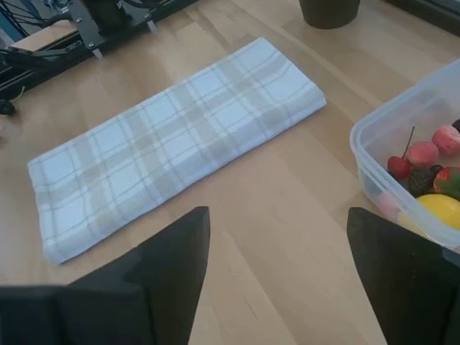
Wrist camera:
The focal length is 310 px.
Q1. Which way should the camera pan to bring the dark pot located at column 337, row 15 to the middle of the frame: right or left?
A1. Right

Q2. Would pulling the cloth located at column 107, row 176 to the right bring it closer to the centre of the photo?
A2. Yes

